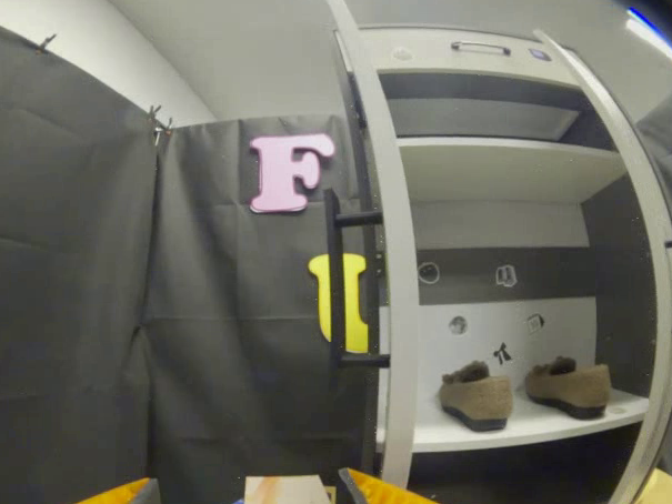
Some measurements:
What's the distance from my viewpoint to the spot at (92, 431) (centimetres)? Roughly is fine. 64 cm
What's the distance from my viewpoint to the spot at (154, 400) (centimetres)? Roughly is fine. 90 cm
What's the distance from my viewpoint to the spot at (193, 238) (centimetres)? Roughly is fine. 110 cm
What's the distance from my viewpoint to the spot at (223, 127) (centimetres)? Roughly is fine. 128 cm
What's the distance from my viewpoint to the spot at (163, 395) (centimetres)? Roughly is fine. 91 cm
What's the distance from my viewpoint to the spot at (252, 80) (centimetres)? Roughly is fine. 263 cm
